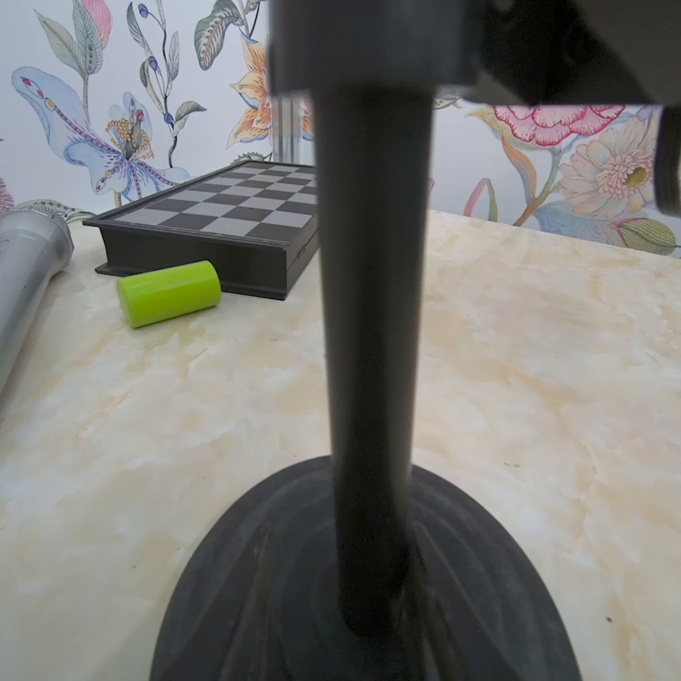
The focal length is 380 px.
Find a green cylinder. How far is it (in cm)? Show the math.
Position in the image: (172, 291)
Edge pixels: (163, 269), (176, 316)
Span in the image = √((176 − 163)² + (316 − 269)²) = 49 px
Actual span ≈ 2.9 cm
Depth = focal length × actual span ÷ span in the image = 380 × 2.9 ÷ 49 = 22.5 cm
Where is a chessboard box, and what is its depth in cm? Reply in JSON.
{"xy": [184, 225], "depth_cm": 29.4}
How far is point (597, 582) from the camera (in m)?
0.130
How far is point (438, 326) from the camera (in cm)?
26.8
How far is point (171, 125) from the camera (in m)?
0.513
